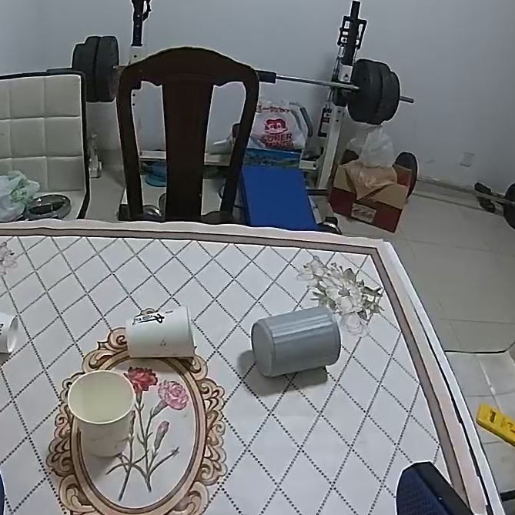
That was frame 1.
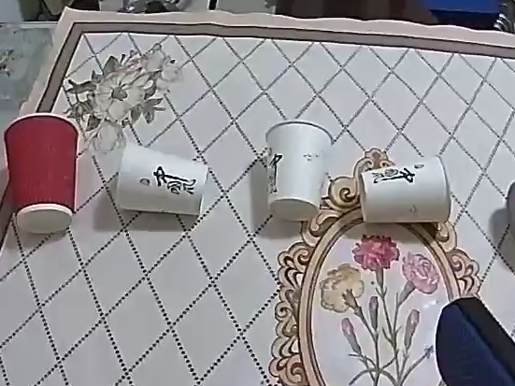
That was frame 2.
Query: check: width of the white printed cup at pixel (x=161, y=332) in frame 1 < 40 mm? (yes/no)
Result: no
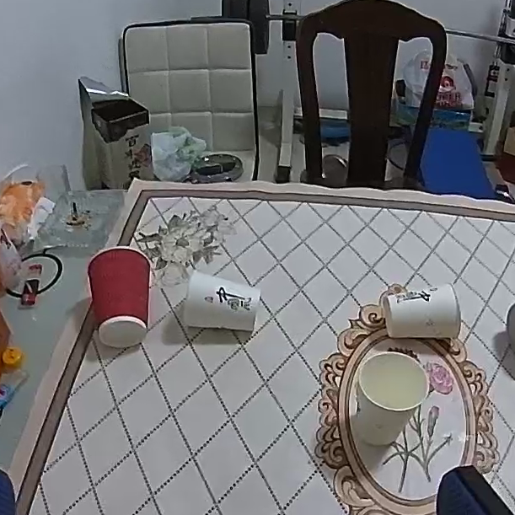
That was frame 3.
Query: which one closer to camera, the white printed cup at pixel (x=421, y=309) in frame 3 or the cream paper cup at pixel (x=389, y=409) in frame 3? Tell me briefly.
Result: The cream paper cup.
